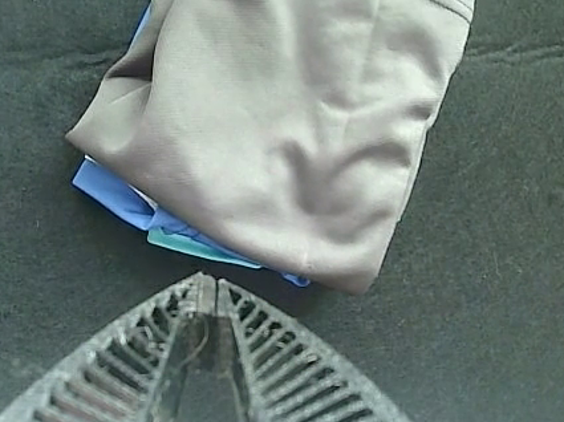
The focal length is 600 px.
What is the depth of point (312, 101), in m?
0.300
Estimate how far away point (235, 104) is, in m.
0.291
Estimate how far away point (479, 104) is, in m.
0.405
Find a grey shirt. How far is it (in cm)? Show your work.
Pixel: (300, 105)
Edges: (149, 6), (420, 156)
Apparent size = √((420 - 149)² + (156 - 6)²) = 310 px
Physical size ≈ 15.4 cm
Depth = focal length · physical size / apparent size = 600 · 15.4 / 310 = 29.8 cm
